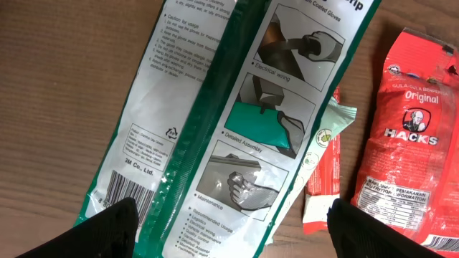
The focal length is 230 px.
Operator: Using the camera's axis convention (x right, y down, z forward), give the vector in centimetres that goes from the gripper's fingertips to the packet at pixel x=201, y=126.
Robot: (-1.8, -3.6, 5.9)
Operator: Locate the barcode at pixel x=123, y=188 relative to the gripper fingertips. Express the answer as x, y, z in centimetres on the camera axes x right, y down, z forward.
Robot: (-7.6, 0.9, 7.1)
